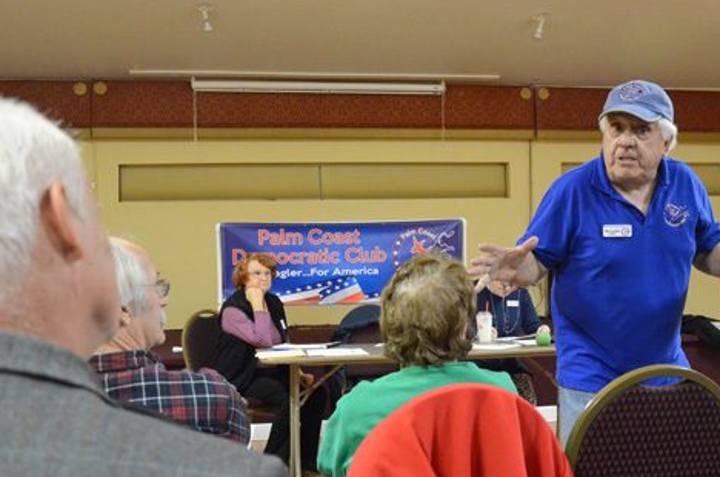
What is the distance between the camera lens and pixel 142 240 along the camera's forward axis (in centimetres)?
702

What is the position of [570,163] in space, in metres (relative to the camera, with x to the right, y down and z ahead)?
(2.13, -0.76, 7.77)

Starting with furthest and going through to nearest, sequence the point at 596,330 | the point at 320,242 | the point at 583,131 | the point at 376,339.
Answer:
the point at 583,131, the point at 320,242, the point at 376,339, the point at 596,330

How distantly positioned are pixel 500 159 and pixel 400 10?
2049mm

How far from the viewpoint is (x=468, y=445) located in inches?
47.2

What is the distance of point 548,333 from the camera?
4.34 m

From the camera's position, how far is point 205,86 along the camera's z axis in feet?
22.8

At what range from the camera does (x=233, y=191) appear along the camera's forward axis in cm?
723

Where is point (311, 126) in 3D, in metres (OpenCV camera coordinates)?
(-0.46, -1.05, 7.25)

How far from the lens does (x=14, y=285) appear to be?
61 centimetres

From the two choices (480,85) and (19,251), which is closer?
(19,251)

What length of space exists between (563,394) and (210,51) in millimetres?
5286

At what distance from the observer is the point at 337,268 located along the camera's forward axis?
6.47 m

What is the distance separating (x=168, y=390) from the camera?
1506 mm

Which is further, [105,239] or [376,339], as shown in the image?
[376,339]

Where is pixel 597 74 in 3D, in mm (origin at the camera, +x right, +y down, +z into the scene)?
(2289, -1578, 7392)

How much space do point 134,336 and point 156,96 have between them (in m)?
5.59

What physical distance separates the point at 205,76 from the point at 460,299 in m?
5.76

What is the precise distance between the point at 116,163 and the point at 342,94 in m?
2.18

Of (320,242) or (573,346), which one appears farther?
(320,242)

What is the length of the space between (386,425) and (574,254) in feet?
3.32

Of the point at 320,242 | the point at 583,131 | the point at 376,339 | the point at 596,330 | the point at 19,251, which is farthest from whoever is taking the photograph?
the point at 583,131

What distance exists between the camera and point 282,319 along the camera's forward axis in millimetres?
4587
